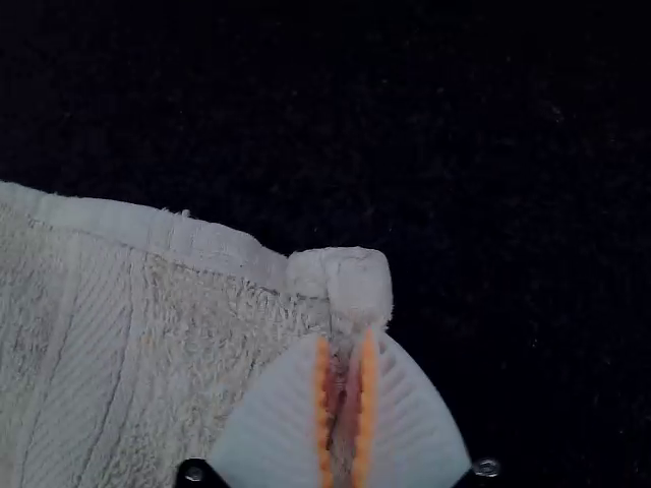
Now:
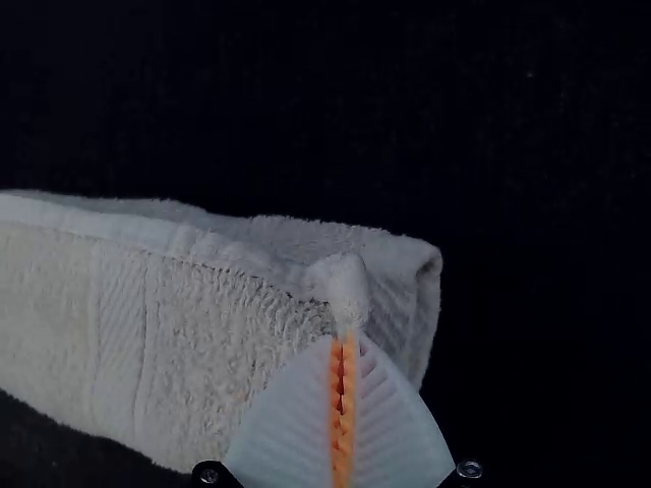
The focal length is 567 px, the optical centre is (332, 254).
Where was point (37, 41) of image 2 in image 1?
out of view
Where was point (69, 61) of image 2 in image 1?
out of view
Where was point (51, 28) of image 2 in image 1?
out of view
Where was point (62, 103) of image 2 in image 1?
out of view
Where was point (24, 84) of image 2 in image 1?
out of view
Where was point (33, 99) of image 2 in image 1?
out of view
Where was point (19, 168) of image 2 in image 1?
out of view
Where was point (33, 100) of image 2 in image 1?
out of view
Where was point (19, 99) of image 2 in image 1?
out of view
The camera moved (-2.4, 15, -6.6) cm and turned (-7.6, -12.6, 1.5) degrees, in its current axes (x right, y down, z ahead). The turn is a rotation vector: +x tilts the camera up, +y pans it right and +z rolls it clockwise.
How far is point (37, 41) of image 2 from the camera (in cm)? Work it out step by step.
Match in image 1: out of view, so can't triangulate
Estimated depth: about 29.5 cm
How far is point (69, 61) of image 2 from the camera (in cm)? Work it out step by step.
Match in image 1: out of view, so can't triangulate
Estimated depth: about 26.9 cm
